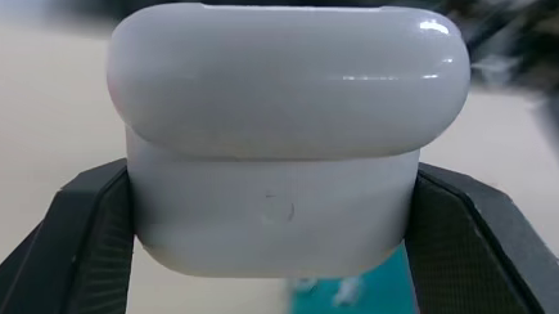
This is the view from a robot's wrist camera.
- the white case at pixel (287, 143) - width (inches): 2.0
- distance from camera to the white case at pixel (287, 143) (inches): 3.1
